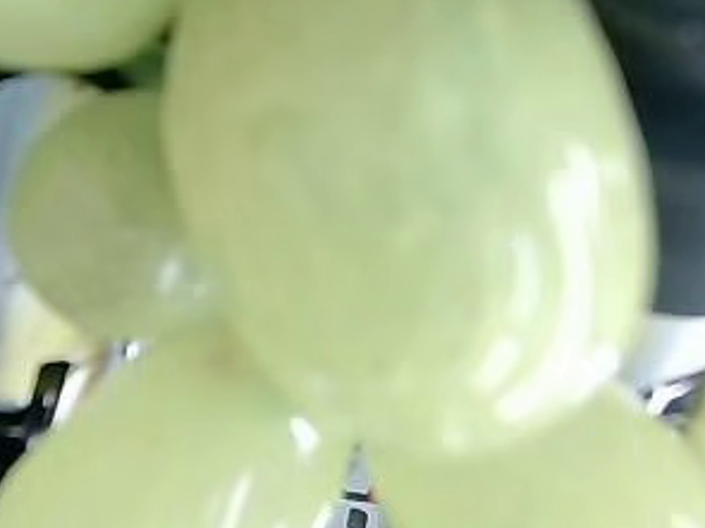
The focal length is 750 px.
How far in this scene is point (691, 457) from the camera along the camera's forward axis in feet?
0.226

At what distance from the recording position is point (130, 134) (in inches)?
2.55

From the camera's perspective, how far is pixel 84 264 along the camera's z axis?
0.068m

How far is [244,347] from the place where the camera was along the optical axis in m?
0.063

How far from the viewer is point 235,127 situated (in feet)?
0.181

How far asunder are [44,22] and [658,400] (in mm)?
71

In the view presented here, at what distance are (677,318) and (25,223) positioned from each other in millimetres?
63

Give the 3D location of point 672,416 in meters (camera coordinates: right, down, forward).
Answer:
(0.037, 0.018, 0.088)

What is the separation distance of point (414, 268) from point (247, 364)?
0.062ft

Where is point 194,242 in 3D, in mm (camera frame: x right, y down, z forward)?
(-13, -2, 61)

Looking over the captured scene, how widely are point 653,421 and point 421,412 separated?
0.080 feet

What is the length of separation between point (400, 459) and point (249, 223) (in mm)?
24

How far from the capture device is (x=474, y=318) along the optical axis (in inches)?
2.08

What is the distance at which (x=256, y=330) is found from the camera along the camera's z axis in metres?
0.060

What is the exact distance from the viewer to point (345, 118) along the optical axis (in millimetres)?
52

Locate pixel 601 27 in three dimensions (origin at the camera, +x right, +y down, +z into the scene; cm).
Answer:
(1.9, -1.8, 6.0)

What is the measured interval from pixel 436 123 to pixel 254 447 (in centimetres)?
3.0

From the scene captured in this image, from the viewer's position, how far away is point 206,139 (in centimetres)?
5.7
